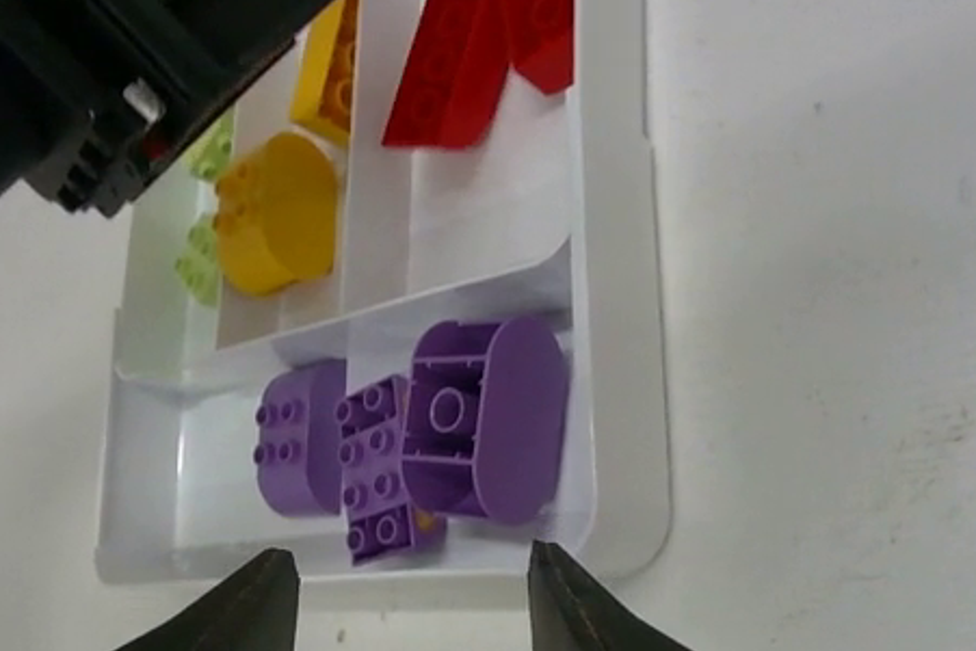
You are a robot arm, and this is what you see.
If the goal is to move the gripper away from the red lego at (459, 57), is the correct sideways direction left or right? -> Left.
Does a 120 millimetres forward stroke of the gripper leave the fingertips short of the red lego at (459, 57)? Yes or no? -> Yes.
